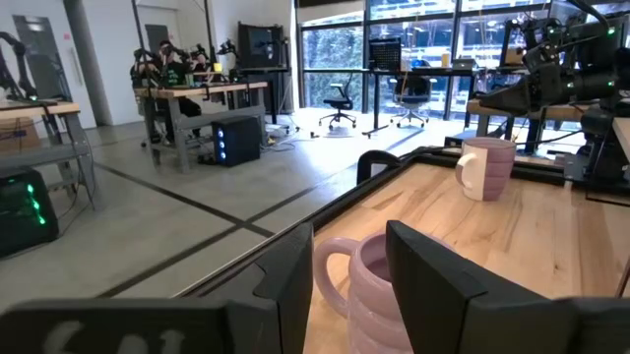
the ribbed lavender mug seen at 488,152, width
3.7 in
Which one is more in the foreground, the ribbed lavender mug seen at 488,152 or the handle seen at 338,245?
The handle
